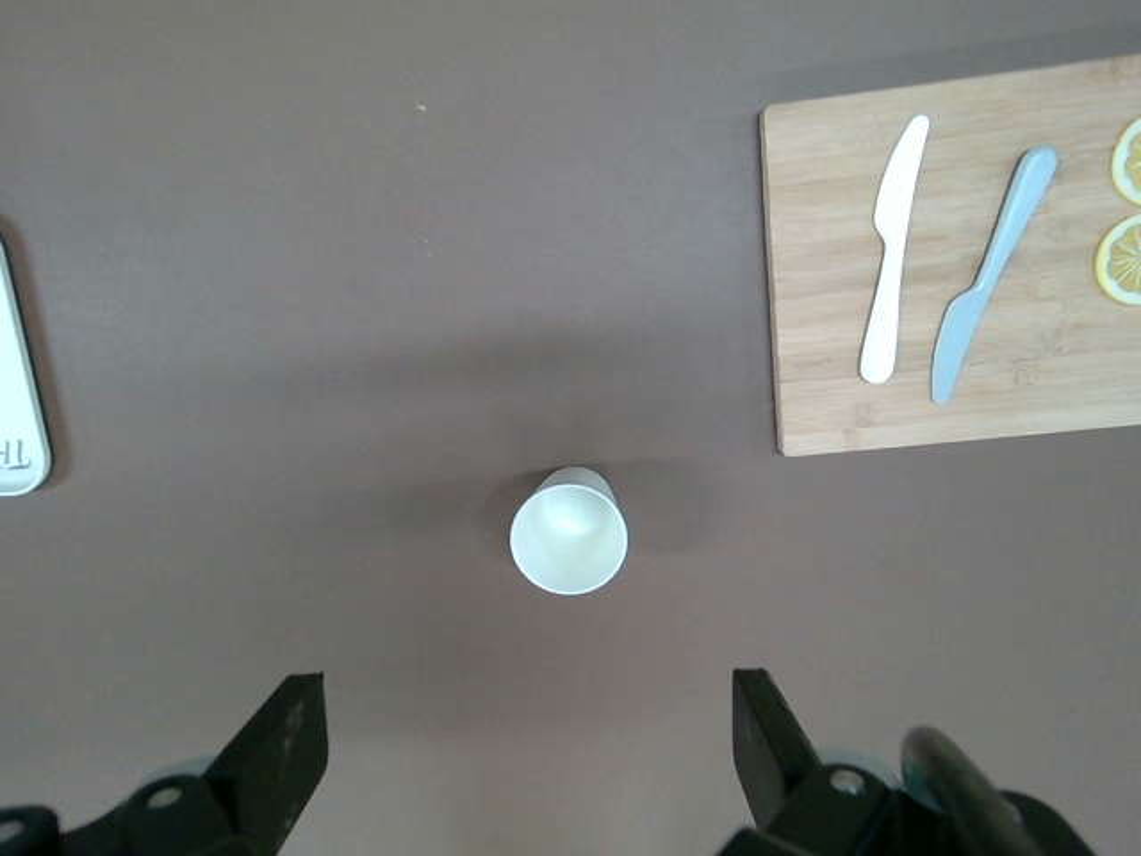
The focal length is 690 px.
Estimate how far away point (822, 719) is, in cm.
55.3
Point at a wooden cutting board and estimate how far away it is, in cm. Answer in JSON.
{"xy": [1052, 364], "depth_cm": 47.4}
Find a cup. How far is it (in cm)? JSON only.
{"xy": [567, 530], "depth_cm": 50.0}
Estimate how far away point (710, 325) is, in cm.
49.4
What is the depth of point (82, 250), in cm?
50.9
